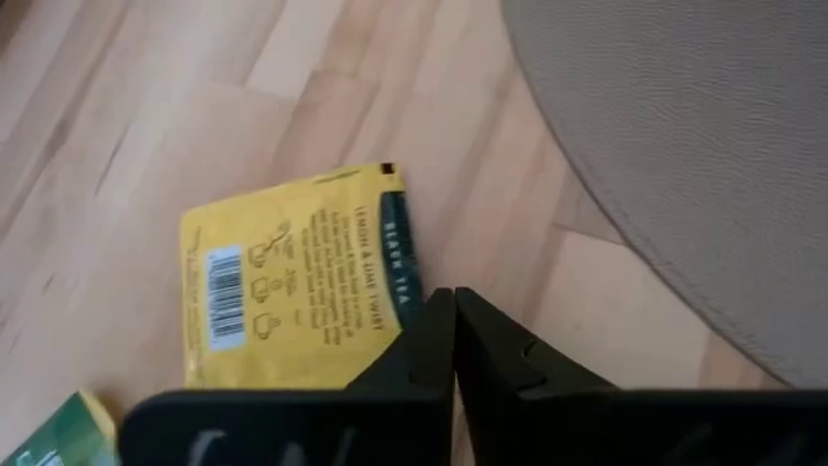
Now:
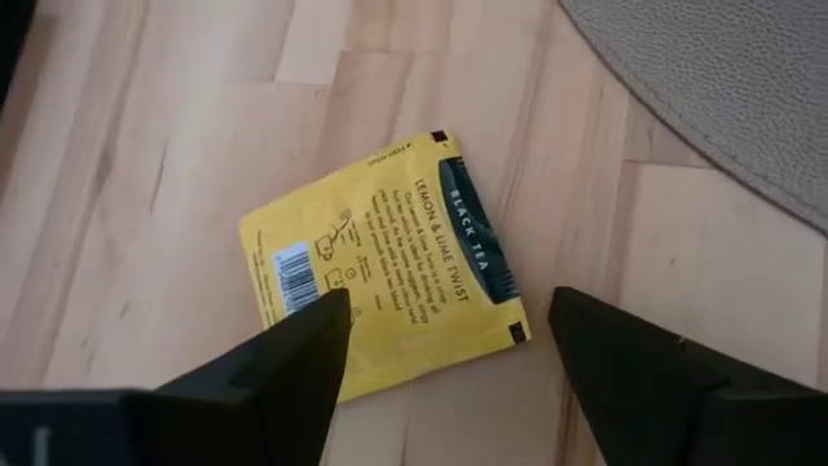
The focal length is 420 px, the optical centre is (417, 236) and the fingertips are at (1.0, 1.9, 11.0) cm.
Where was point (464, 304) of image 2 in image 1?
[377, 333]
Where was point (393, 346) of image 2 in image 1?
[302, 362]
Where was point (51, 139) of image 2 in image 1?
[11, 100]
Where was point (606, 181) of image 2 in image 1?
[531, 239]
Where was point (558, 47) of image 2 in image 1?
[512, 105]
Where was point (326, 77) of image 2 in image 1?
[294, 92]
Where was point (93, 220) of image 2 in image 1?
[37, 186]
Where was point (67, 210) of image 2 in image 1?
[13, 171]
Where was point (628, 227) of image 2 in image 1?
[543, 285]
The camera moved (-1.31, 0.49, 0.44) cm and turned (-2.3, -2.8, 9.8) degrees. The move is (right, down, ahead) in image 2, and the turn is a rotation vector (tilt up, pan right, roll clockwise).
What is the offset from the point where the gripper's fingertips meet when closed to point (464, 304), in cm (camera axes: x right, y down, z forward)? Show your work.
Same point in image 1: (377, 333)
Lens distortion: small
With the camera's turn undone = (377, 333) rotated by (2.3, 2.8, -9.8) degrees = (413, 319)
Disparity in x = 413 − 464 = -51 px
Pixels from centre = 413 − 417 = -4 px
Depth = (focal length × move right − pixels from centre × move ahead) ÷ disparity = (420 × (-1.31) − (-4) × 0.44) ÷ (-51) = (-550.2 − (-1.76)) ÷ (-51) = -548.44 ÷ (-51) = 10.8 cm
Right of the camera = (x − centre x) × depth ÷ focal length = (464 − 417) × 10.8 ÷ 420 = 1.2 cm
Down from the camera = (y − centre y) × depth ÷ focal length = (304 − 236) × 10.8 ÷ 420 = 1.7 cm
From the fingertips = (right, down, depth) − fingertips = (1.2, 1.7, 10.8) − (1.0, 1.9, 11.0) = (0.2, -0.2, -0.2) cm
Would closing now pinch that exact spot? yes
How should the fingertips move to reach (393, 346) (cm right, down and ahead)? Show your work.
Same point in image 1: (302, 362)
Lens distortion: small
With the camera's turn undone = (302, 362) rotated by (2.3, 2.8, -9.8) degrees = (346, 358)
Disparity in x = 346 − 393 = -47 px
Pixels from centre = 346 − 417 = -71 px
Depth = (focal length × move right − pixels from centre × move ahead) ÷ disparity = (420 × (-1.31) − (-71) × 0.44) ÷ (-47) = (-550.2 − (-31.24)) ÷ (-47) = -518.96 ÷ (-47) = 11.0 cm
Right of the camera = (x − centre x) × depth ÷ focal length = (393 − 417) × 11.0 ÷ 420 = -0.6 cm
Down from the camera = (y − centre y) × depth ÷ focal length = (346 − 236) × 11.0 ÷ 420 = 2.9 cm
From the fingertips = (right, down, depth) − fingertips = (-0.6, 2.9, 11.0) − (1.0, 1.9, 11.0) = (-1.6, 1.0, 0.0) cm
Would closing now pinch that exact spot? yes
